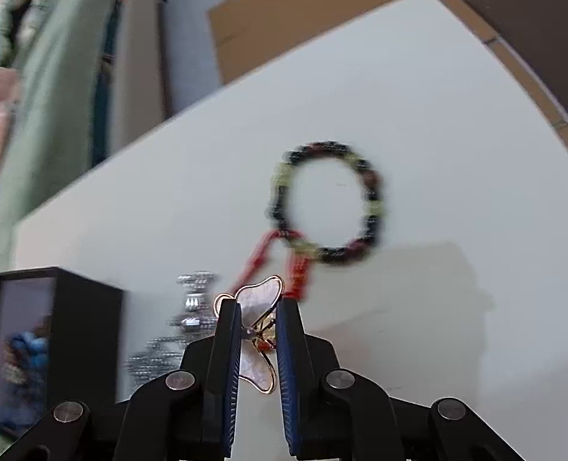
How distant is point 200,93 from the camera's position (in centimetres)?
94.1

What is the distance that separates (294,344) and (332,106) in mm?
152

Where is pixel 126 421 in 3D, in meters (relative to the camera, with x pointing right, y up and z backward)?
(-0.031, -0.040, -0.062)

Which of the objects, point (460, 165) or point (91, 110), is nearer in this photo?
point (460, 165)

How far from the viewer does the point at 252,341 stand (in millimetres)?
135

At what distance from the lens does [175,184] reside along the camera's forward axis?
9.20 inches

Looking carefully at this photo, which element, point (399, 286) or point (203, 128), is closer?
point (399, 286)

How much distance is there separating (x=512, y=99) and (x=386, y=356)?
0.472 ft

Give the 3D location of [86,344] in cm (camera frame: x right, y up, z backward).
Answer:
(-11.2, -6.7, -18.0)

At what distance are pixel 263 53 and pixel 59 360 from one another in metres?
0.918

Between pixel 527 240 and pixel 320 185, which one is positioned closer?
pixel 527 240

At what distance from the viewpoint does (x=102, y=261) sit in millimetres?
239

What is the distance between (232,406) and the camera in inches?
3.08

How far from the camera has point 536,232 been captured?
13.5 cm

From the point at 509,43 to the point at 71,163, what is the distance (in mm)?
877

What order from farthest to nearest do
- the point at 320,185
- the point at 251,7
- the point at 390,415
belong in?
the point at 251,7, the point at 320,185, the point at 390,415

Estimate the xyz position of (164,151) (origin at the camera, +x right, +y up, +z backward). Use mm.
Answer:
(-86, 57, -249)

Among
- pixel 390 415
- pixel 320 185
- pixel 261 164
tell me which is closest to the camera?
pixel 390 415

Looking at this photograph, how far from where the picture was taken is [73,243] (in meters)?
0.260

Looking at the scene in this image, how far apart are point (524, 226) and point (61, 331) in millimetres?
237

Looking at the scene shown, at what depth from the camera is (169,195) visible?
0.232 m

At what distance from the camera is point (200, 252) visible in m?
0.207

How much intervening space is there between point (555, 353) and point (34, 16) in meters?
1.043
